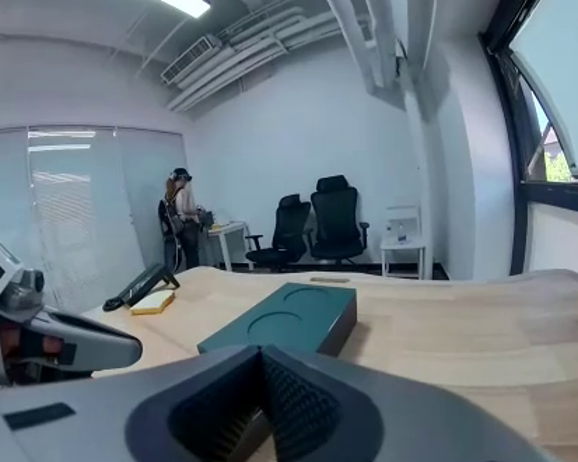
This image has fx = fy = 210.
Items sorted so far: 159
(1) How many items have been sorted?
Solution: 159 items
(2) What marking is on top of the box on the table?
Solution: It has two circular outlines on its top.
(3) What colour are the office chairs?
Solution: The office chairs are black.
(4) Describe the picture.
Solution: A gripper's view over a light wooden table holding a dark green box, with two office chairs, a person standing by a small table, and a window in the white room behind.
(5) So how far is point column 382, row 94 from the spot at column 287, row 315? A rough figure will do. Tell me briefly.
Solution: That's roughly 9 feet.
